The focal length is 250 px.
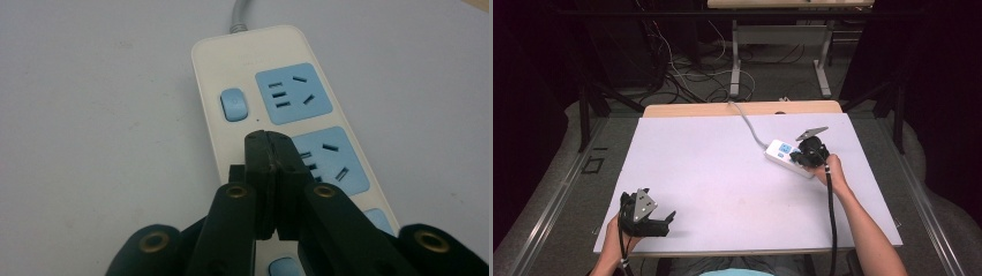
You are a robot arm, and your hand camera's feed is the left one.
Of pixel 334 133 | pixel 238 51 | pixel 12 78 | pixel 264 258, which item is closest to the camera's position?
pixel 264 258

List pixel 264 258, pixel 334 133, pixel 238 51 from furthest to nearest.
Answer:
pixel 238 51 > pixel 334 133 > pixel 264 258

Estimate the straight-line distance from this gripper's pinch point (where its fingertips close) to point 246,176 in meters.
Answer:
0.036

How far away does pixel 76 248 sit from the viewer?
126 millimetres

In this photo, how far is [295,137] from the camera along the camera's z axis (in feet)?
0.405

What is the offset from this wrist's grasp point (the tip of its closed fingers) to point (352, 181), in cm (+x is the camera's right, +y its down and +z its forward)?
(4.1, 1.3, 0.2)

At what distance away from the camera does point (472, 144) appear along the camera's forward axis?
6.23 inches

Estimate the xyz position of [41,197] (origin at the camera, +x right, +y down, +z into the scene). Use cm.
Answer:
(-11.1, 3.3, 13.7)

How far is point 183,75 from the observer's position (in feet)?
0.571

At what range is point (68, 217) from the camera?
0.133 m

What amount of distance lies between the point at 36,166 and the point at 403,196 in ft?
0.696

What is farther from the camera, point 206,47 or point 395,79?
point 395,79

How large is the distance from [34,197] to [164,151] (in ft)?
0.238

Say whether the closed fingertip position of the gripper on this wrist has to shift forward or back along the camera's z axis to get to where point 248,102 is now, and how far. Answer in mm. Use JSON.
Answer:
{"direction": "forward", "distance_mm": 19}

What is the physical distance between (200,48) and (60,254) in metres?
0.131

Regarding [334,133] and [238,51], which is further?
[238,51]

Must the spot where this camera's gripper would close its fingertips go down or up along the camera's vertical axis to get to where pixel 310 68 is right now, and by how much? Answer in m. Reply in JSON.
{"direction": "up", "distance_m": 0.046}

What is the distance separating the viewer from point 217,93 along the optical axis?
0.134 meters

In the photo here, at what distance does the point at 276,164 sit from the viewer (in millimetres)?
81

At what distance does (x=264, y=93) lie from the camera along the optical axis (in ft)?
0.439

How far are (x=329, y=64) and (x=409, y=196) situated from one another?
10.1 cm

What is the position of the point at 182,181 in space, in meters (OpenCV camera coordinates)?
(-0.035, 0.025, 0.143)

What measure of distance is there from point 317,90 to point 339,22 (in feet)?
0.330

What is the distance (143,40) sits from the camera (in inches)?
7.33

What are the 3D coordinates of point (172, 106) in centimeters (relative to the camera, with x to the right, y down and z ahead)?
(-4.7, -2.0, 16.3)

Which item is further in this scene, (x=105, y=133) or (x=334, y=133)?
(x=105, y=133)
